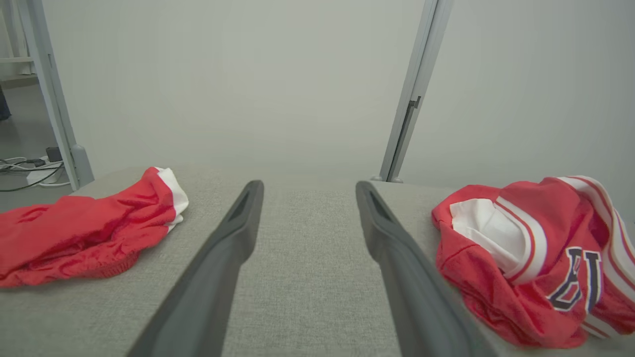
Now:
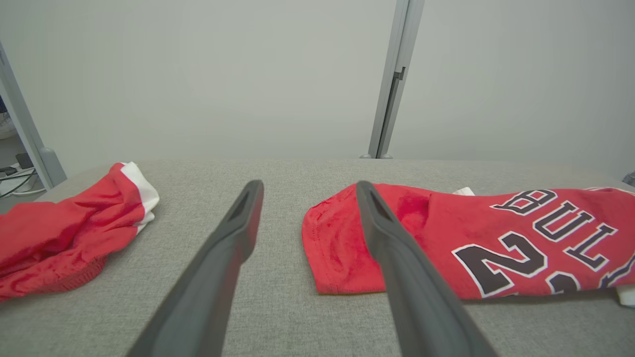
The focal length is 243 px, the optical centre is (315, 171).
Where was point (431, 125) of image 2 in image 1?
[443, 153]
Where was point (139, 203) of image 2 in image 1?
[171, 205]
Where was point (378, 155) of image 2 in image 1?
[389, 179]
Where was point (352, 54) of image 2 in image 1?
[370, 82]
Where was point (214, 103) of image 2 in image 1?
[238, 117]
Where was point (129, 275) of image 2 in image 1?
[159, 269]
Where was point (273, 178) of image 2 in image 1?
[289, 192]
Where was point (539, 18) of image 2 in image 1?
[554, 59]
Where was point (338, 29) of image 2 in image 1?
[359, 59]
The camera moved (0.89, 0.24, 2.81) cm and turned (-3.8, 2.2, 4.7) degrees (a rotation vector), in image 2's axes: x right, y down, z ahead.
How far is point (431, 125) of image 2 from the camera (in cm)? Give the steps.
Same point in image 1: (443, 153)
Lens distortion: small
Without the rotation = (443, 153) rotated by (3.8, -2.2, -4.7) degrees = (430, 127)
Disparity in y = 127 - 125 = 2 px, too small to triangulate
Estimated depth ≈ 73.4 cm
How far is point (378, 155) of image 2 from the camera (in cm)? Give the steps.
Same point in image 1: (389, 179)
Lens distortion: small
Without the rotation = (389, 179) rotated by (3.8, -2.2, -4.7) degrees = (379, 157)
Disparity in y = 157 - 155 = 2 px, too small to triangulate
Estimated depth ≈ 78.5 cm
